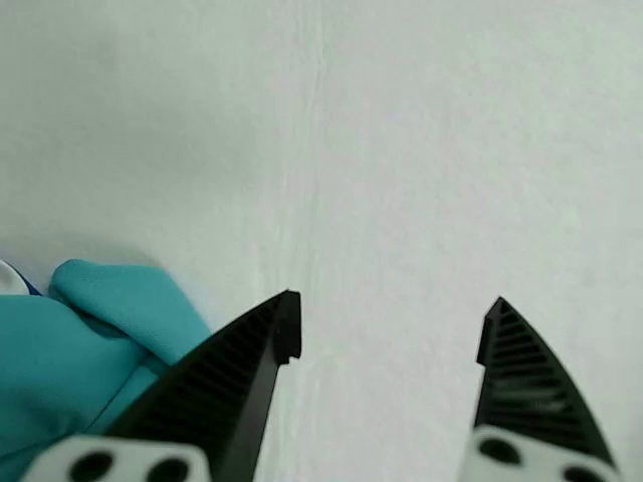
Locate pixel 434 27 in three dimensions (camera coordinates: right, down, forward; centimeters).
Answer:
(5.8, -10.9, 23.4)

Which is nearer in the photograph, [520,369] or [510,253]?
[520,369]

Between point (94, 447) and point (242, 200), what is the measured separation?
0.593 feet

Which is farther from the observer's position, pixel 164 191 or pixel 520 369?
pixel 164 191

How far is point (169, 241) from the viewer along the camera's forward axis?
0.811ft

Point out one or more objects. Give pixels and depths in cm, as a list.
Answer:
- teal shirt [91, 330]: 20.2 cm

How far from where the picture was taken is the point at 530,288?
0.775 ft

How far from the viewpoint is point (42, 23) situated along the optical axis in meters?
0.25

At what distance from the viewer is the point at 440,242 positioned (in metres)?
0.24

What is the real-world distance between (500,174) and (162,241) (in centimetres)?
18.3

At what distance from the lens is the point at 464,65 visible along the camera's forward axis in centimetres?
23.4

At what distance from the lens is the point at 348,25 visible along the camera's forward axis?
9.32 inches

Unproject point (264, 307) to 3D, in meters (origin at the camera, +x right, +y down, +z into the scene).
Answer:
(-0.015, 0.018, 0.119)

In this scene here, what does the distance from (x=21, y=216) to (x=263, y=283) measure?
140 mm

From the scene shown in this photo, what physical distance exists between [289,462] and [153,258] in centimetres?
13.4

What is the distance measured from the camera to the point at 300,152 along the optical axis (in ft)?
0.79

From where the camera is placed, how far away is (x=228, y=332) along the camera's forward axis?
0.347ft
